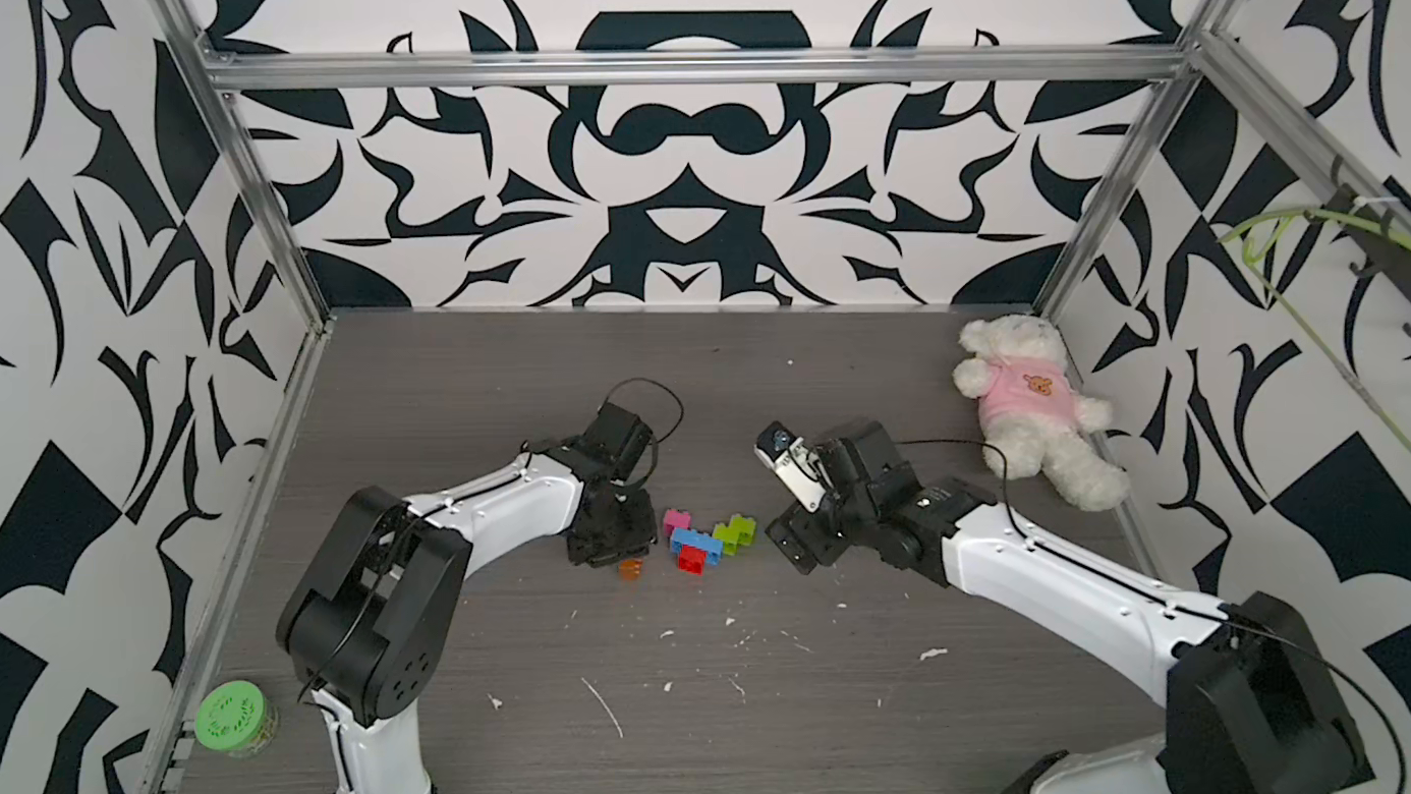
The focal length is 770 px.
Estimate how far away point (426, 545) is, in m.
0.527
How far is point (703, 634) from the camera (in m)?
0.904
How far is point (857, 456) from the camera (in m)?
0.672
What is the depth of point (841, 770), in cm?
81.0
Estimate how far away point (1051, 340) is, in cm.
104.8
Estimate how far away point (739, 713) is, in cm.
84.8
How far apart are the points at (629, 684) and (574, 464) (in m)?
0.316
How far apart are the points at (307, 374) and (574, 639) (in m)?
0.624
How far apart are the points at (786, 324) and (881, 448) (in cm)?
60.2
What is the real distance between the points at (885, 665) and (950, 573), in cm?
32.5
